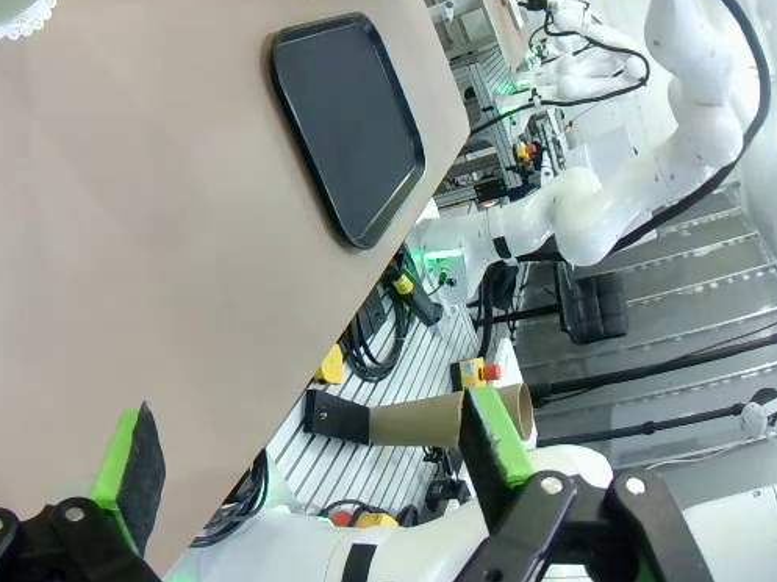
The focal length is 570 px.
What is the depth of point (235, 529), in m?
0.501
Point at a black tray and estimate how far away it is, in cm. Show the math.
Position in the image: (338, 89)
Edges: (311, 23), (393, 218)
Size in the image = √((393 − 311)² + (218 − 23)²) = 212 px
Physical size ≈ 26.4 cm
Distance = focal length × physical size ÷ size in the image = 570 × 26.4 ÷ 212 = 71.0 cm
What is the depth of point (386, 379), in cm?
93.6
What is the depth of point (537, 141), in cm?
281.3
